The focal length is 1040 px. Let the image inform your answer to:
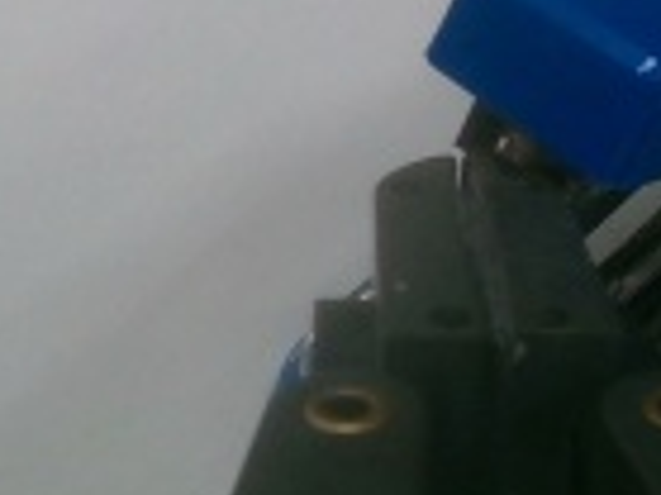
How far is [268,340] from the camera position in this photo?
0.168 m

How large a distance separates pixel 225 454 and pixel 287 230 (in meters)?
0.044

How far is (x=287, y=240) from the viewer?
0.591ft

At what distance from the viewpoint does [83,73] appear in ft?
0.671

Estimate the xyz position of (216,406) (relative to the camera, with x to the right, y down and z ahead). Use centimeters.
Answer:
(-1.7, 2.4, 16.0)

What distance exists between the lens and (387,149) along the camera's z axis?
0.195 metres

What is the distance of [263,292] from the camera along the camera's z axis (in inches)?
6.83

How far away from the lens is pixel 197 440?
0.156m

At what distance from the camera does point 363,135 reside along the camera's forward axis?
7.73 inches

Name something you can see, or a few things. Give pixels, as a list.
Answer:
- blue stapler [644, 40]

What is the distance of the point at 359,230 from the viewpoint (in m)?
0.182

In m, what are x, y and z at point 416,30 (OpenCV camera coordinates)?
(0.018, -0.046, 0.216)

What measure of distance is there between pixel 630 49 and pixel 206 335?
97 mm
